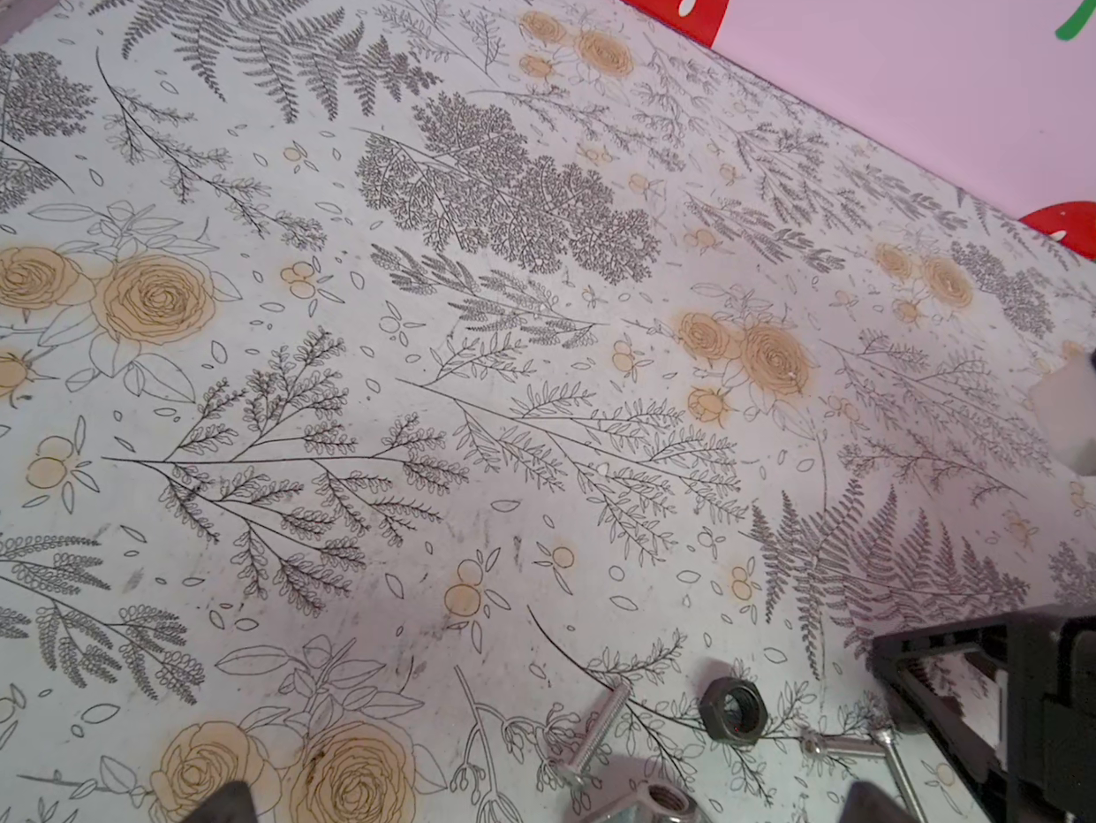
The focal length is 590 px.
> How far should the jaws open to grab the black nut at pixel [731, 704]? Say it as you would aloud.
twenty-six millimetres
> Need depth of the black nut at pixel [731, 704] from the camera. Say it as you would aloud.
two hundred twenty-three millimetres
